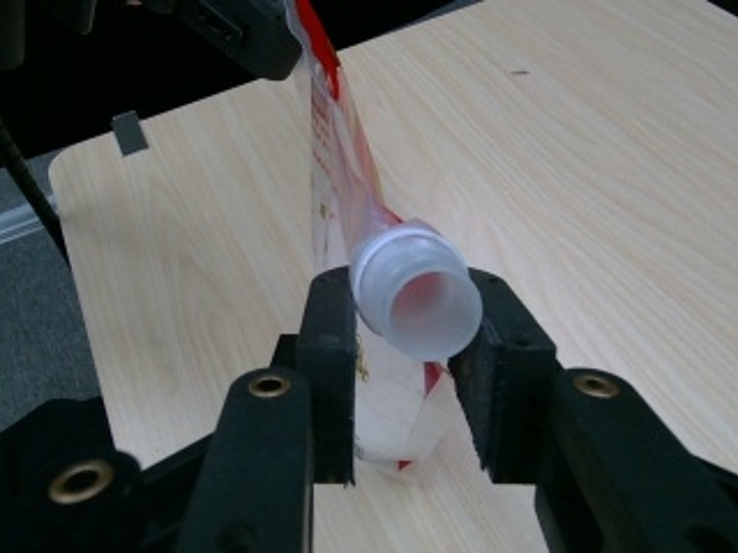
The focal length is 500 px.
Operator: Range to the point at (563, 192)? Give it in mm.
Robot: 348 mm or so.
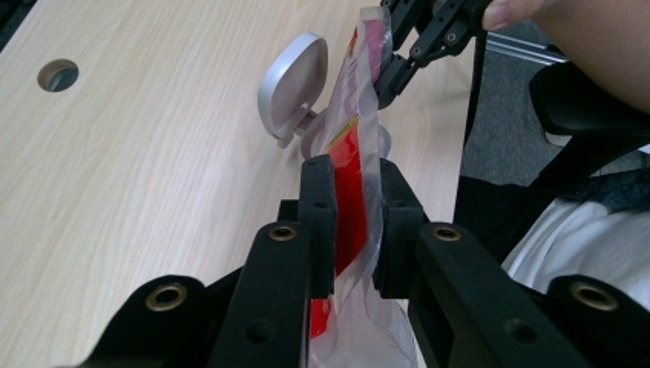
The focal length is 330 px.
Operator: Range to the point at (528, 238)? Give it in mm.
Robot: 420 mm or so.
